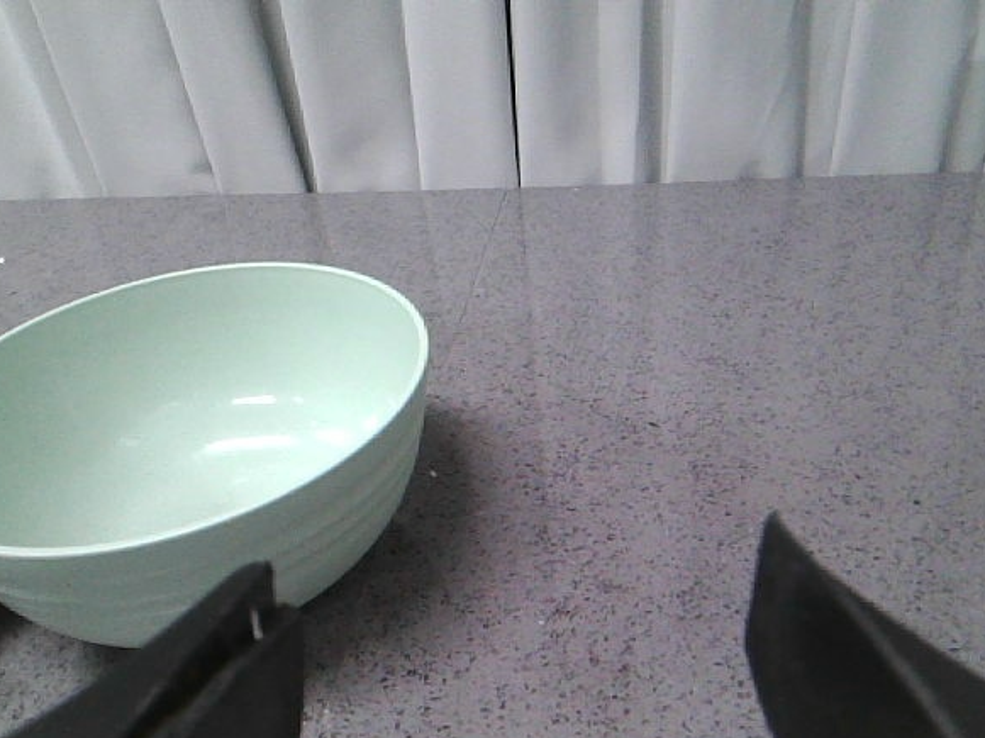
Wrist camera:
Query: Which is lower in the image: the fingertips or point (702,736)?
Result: point (702,736)
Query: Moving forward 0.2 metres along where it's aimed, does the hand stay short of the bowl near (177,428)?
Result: yep
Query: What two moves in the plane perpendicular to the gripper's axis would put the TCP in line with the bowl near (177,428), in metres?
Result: left 0.164 metres, then down 0.092 metres
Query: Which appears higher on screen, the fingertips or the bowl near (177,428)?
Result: the bowl near (177,428)
